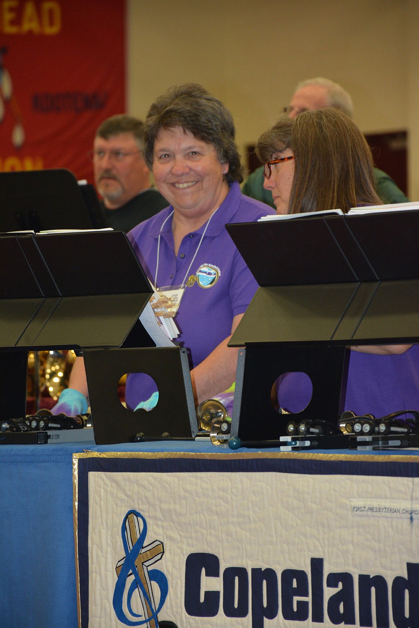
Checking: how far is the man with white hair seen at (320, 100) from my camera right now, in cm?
around 387.2 centimeters
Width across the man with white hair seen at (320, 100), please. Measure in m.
around 0.453 meters
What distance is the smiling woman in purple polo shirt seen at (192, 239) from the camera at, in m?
around 2.830 meters
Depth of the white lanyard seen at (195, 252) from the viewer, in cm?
around 279.4 centimeters
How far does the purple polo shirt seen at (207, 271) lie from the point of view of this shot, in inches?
around 107.2 inches
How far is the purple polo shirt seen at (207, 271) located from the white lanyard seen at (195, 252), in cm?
around 8.9 centimeters
